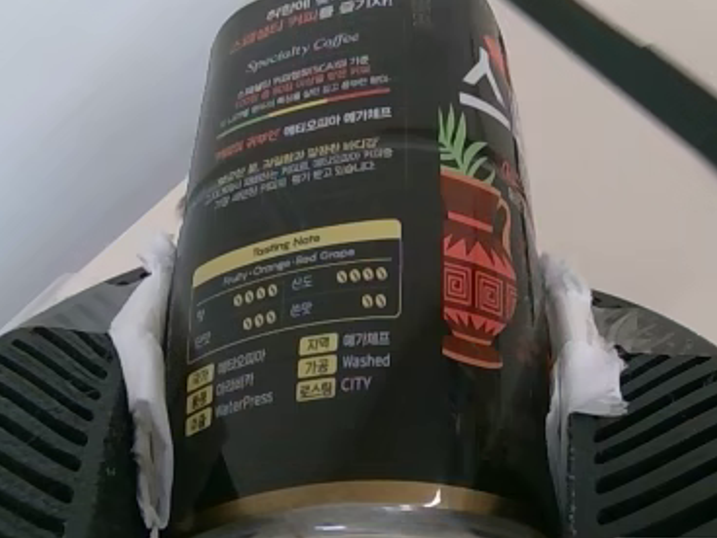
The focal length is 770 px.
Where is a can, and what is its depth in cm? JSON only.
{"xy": [359, 351], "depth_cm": 9.1}
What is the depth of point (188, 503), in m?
0.092
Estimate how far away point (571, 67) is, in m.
0.280
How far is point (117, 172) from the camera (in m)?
0.384
